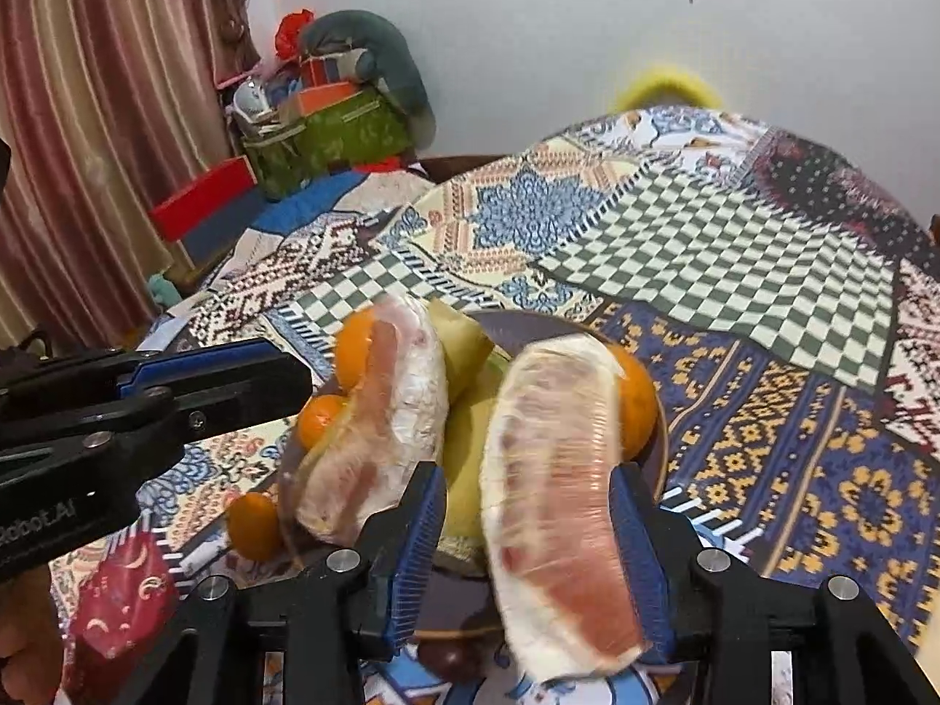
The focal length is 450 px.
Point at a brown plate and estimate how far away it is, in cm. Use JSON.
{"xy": [457, 608], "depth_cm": 15.3}
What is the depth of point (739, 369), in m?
0.234
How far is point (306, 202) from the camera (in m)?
0.899
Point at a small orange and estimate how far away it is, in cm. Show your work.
Position in the image: (636, 388)
Opposite edges: (629, 352), (643, 447)
Apparent size = √((643 − 629)² + (447 − 352)²) = 96 px
Real size ≈ 4.0 cm
Distance from the camera = focal length × real size ÷ apparent size = 450 × 4.0 ÷ 96 = 18.8 cm
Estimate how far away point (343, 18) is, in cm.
114.1
